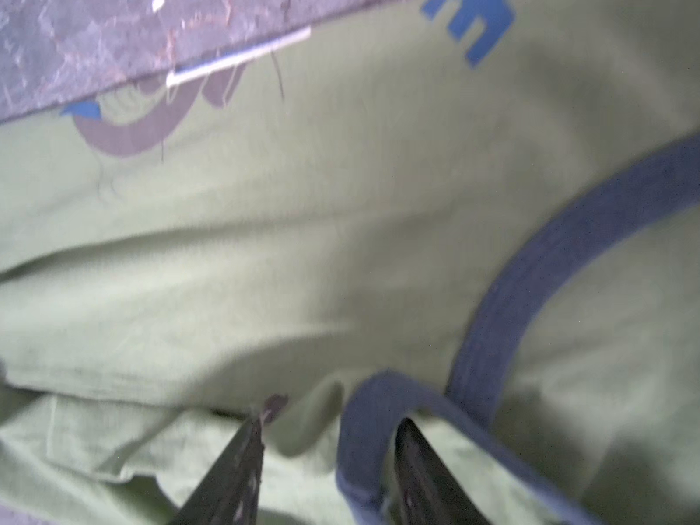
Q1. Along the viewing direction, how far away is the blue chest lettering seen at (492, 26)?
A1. Its depth is about 4in.

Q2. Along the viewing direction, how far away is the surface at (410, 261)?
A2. Its depth is about 5in.

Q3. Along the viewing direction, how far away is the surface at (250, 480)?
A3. Its depth is about 3in.

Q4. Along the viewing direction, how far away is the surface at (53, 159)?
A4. Its depth is about 6in.

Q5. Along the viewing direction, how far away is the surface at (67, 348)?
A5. Its depth is about 6in.

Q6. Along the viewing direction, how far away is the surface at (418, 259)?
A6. Its depth is about 5in.

